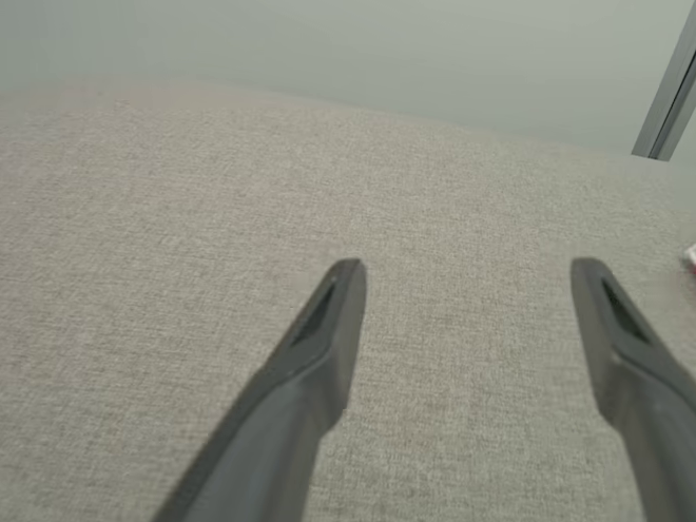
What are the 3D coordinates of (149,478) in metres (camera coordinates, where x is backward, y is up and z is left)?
(-0.184, -0.068, 0.061)

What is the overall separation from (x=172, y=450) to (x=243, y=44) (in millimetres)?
662

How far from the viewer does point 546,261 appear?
0.268 m

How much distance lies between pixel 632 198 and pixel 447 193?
140mm

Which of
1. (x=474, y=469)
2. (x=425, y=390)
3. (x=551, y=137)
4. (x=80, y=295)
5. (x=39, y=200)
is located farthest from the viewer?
(x=551, y=137)

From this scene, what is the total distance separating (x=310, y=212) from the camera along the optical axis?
0.296 m

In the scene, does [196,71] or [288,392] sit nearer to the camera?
[288,392]

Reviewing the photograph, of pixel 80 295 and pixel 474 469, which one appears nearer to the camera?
pixel 474 469

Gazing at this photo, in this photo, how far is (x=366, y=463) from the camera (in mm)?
184

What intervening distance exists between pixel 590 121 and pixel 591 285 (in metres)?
0.714

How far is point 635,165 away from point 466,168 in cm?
16.4

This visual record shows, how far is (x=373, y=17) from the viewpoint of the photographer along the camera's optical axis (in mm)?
682

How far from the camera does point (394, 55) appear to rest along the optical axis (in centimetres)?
70.5

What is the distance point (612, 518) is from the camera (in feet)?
0.546

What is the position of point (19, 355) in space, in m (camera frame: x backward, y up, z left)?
(-0.222, -0.034, 0.118)

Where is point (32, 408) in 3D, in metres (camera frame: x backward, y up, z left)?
(-0.204, -0.050, 0.104)

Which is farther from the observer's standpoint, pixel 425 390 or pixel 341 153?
pixel 341 153

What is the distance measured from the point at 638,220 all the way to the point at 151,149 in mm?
313

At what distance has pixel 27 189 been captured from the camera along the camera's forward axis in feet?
1.023

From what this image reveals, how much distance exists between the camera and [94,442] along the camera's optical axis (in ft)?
0.637

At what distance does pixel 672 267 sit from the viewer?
10.54 inches

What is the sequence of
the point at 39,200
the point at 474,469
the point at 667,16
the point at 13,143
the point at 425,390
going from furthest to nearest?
the point at 667,16
the point at 13,143
the point at 39,200
the point at 425,390
the point at 474,469

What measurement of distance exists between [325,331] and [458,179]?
0.271 m
